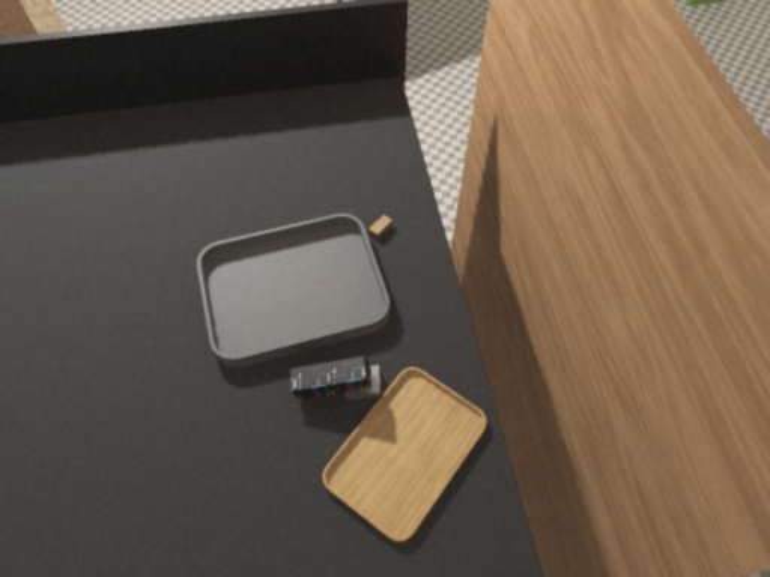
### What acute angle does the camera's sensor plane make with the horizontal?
Around 32°

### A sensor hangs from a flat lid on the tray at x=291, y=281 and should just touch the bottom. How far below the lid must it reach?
Around 28 millimeters

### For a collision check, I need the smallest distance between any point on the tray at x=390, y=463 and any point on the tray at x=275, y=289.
Around 95 millimeters

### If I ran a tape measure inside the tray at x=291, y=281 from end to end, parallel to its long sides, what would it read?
Around 309 millimeters

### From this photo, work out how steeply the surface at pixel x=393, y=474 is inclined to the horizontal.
Around 0°

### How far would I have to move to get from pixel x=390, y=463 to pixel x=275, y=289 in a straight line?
Around 387 millimeters

